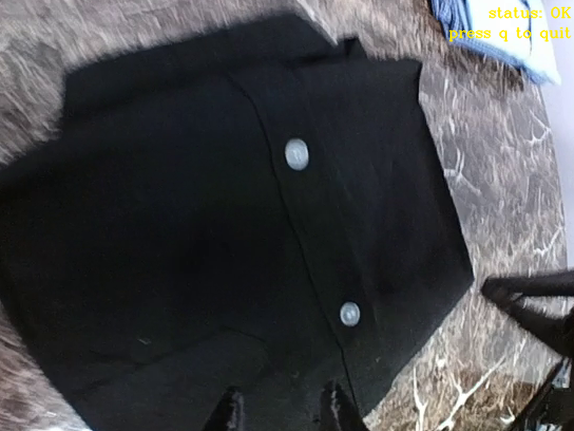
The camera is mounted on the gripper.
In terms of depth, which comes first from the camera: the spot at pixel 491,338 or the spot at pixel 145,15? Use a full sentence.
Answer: Depth-wise, of the spot at pixel 491,338 and the spot at pixel 145,15, the nearer is the spot at pixel 145,15.
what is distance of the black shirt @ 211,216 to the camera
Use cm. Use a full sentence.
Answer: The black shirt @ 211,216 appears at a camera distance of 16.2cm.
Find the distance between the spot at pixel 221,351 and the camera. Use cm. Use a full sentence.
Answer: The photo places the spot at pixel 221,351 at a depth of 16.2cm.
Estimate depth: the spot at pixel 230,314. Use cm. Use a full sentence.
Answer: The distance between the lens and the spot at pixel 230,314 is 16.5cm.
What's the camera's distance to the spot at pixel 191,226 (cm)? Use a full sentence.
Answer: From where the picture was taken, the spot at pixel 191,226 is about 15.8cm away.
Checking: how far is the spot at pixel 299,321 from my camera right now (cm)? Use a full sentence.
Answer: From the lens, the spot at pixel 299,321 is about 18.1cm away.
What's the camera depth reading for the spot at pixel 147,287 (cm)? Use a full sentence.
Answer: From the lens, the spot at pixel 147,287 is about 14.8cm away.
